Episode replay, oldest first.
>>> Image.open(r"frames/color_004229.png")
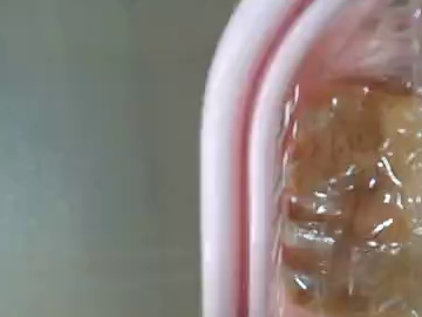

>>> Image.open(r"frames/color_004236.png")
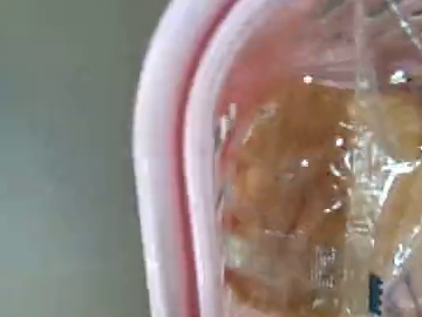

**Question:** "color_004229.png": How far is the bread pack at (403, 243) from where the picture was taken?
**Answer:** 216 mm.

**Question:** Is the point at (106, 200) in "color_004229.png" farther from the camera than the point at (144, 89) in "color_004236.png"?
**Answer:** Yes.

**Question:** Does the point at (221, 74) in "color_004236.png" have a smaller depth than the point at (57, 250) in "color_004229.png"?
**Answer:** Yes.

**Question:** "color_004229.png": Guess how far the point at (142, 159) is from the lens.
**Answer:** 254 mm.

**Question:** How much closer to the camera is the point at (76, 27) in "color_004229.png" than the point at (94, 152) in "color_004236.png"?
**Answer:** 45 mm.

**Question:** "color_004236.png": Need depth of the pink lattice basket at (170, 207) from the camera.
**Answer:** 90 mm.

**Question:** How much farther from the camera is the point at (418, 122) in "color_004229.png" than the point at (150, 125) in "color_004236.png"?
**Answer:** 118 mm.

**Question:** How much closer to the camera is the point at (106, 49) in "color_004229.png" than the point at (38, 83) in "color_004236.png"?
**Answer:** 43 mm.

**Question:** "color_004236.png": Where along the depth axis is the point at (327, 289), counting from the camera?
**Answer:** 238 mm.

